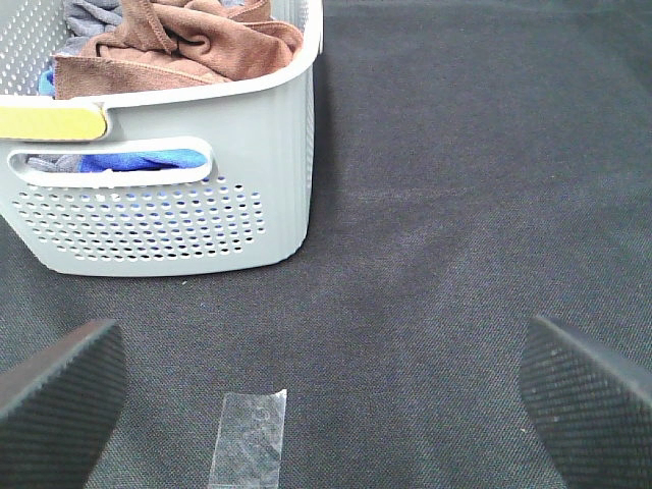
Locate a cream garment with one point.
not in the image
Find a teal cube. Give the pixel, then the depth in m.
no teal cube in view
Does the photo show a yellow label? Answer yes or no.
yes
Find the real distance, not the image one, between the short tape strip at <253, 433> and the spot at pixel <242, 133>. Use m.
0.201
